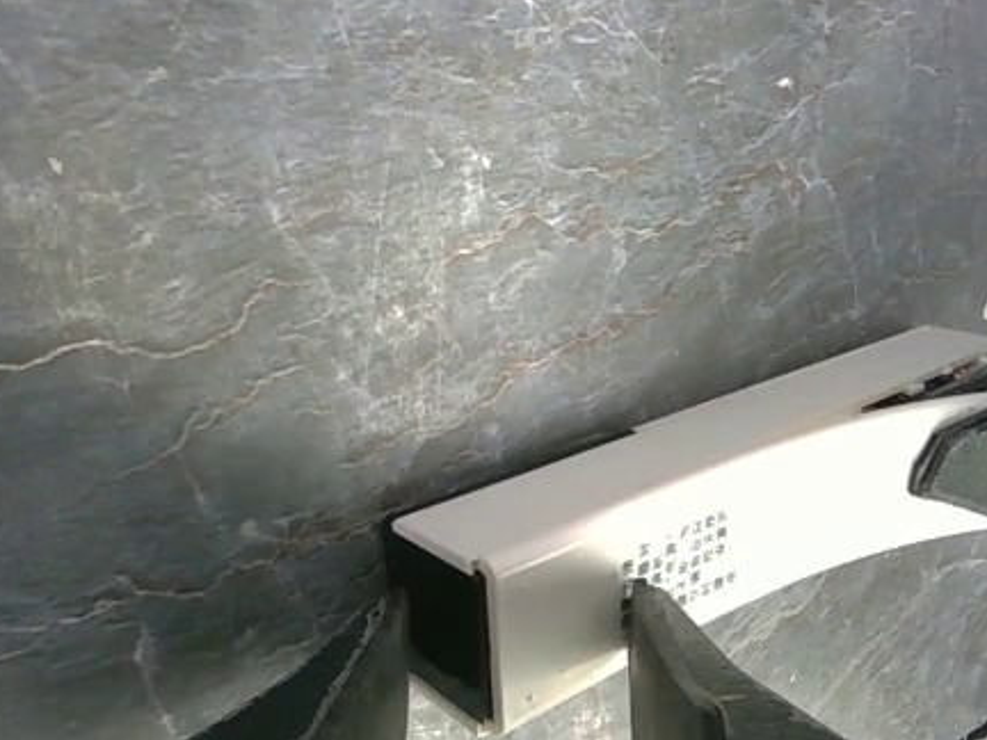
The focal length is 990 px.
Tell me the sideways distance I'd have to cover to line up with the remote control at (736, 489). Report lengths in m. 0.036 to the right
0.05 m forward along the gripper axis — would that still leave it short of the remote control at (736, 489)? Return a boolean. false
